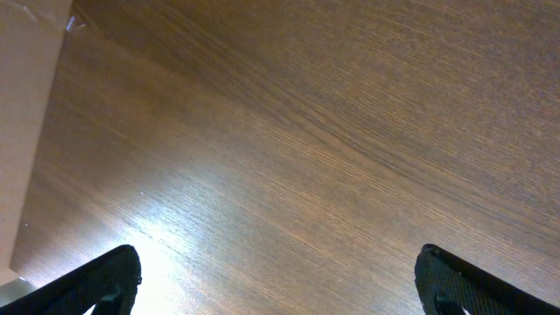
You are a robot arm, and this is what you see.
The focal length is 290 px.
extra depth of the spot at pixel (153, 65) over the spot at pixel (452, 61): 0.080 m.
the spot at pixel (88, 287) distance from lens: 0.071 m.
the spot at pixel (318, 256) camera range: 0.295 m.
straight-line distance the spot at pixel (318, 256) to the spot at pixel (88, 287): 0.250 m.
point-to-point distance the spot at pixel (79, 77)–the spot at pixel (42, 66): 0.049 m.
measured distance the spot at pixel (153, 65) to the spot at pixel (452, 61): 0.304 m.
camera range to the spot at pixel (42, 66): 0.354 m.
